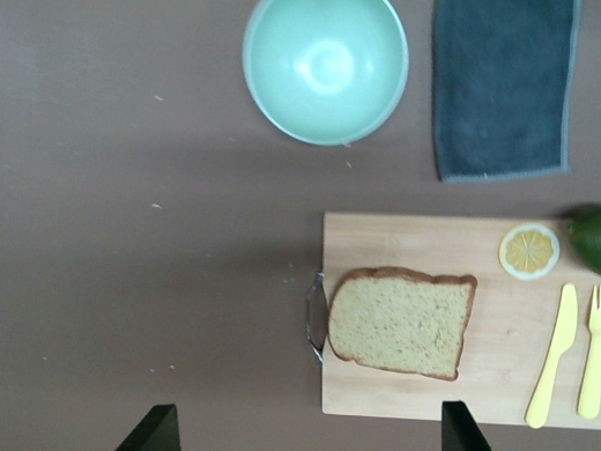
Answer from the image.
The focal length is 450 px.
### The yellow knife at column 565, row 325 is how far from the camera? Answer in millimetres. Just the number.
463

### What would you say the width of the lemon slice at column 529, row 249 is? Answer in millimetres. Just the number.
58

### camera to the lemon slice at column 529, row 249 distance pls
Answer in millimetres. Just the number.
440

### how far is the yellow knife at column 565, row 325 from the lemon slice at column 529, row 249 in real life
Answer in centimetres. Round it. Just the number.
10

